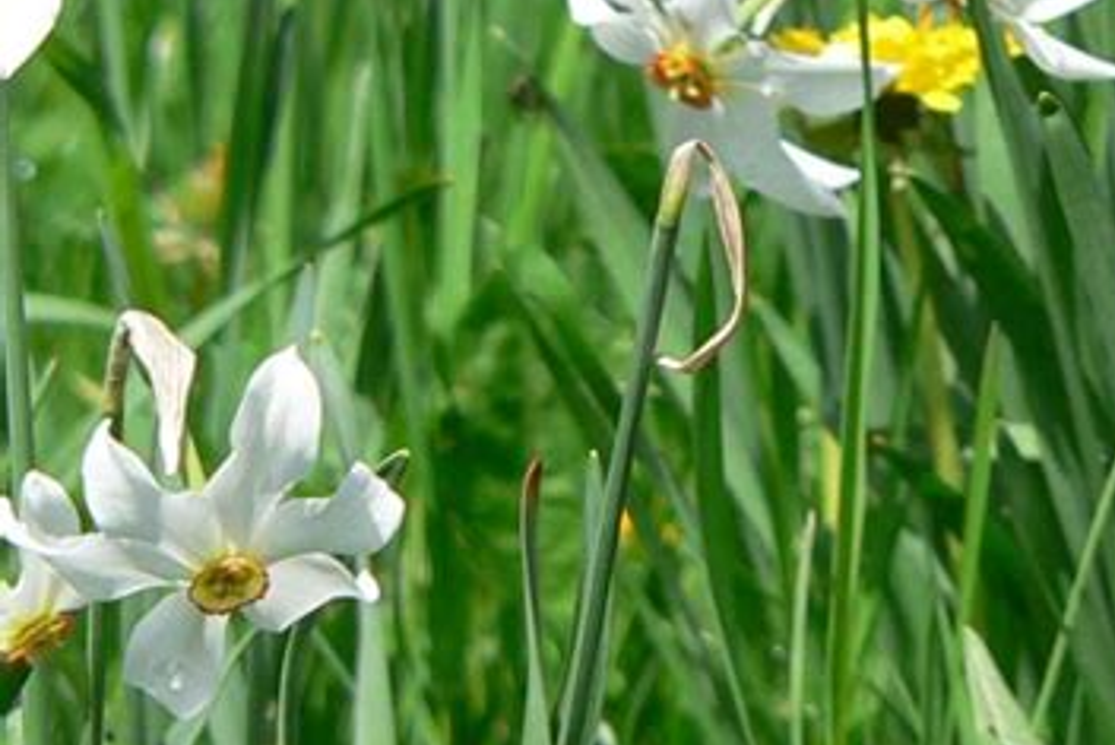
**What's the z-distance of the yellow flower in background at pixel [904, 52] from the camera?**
1.036 meters.

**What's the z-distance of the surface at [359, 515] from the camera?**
0.783 meters.

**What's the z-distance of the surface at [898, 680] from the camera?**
1.023 meters.

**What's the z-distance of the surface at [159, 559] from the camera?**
0.783 meters.

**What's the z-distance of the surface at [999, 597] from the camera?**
1.029 meters.

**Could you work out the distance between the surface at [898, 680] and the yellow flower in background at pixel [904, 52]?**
0.130 meters.

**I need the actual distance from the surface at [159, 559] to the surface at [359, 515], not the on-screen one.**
0.032 meters.

